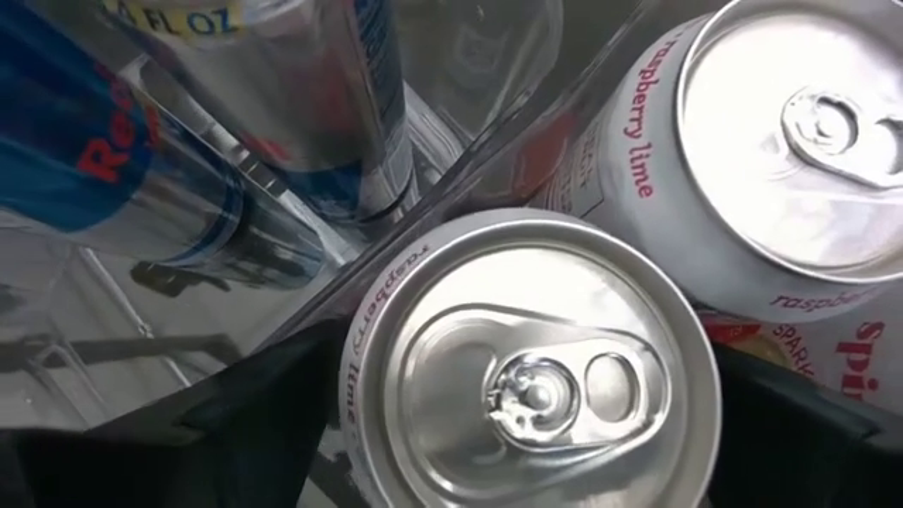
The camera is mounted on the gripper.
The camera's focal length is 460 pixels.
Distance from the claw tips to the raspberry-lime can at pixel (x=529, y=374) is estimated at 0.036 metres.
